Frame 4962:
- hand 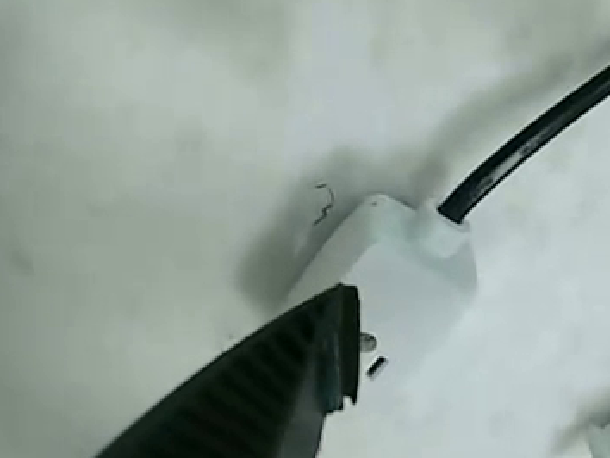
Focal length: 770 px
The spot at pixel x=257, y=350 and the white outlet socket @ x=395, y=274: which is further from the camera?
The white outlet socket @ x=395, y=274

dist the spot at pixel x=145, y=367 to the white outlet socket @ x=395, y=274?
8.2 cm

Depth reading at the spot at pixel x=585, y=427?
19.4 cm

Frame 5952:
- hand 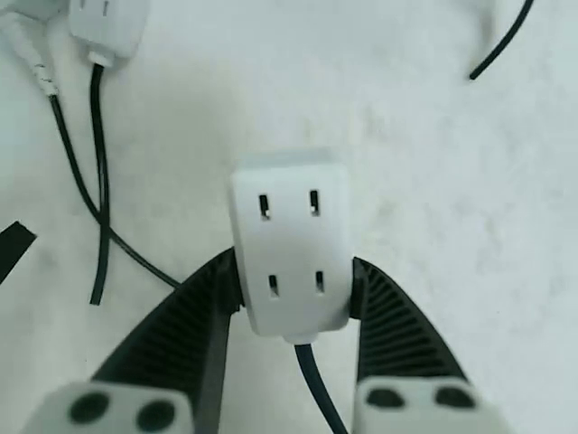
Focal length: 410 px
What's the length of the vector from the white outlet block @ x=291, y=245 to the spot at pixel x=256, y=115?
11.7 cm

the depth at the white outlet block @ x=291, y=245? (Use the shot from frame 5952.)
11.4 cm

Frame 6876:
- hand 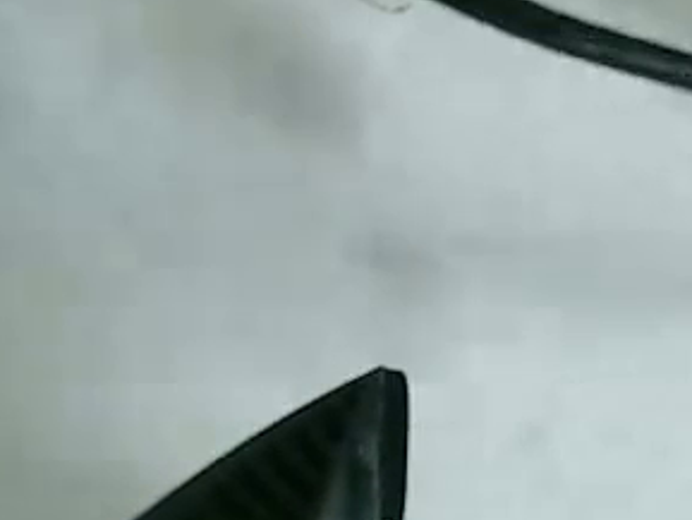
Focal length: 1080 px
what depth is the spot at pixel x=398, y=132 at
12.9 cm

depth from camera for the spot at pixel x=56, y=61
13.2 cm

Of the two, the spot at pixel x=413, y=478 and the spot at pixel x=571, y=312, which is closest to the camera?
The spot at pixel x=571, y=312

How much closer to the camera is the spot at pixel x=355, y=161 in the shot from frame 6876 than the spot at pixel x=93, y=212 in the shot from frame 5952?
10.1 cm

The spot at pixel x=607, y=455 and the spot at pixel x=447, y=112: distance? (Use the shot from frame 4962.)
9.6 cm

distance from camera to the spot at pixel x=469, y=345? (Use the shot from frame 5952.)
21.5 cm

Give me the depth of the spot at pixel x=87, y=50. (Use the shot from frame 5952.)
22.0 cm

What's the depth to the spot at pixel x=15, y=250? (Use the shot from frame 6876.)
15.4 cm

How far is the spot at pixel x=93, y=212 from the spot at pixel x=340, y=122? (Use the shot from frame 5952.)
14.8 cm

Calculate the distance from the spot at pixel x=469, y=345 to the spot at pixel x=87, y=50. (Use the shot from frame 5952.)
25.7 cm

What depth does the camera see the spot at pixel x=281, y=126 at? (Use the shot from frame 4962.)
15.8 cm

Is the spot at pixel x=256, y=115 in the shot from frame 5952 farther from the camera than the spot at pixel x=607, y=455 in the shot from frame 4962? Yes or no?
Yes

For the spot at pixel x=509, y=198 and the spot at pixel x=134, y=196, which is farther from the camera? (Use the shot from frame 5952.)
The spot at pixel x=134, y=196

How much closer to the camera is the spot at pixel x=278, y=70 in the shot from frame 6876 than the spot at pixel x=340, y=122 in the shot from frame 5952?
7.9 cm

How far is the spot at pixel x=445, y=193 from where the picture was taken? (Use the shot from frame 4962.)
16.0 cm

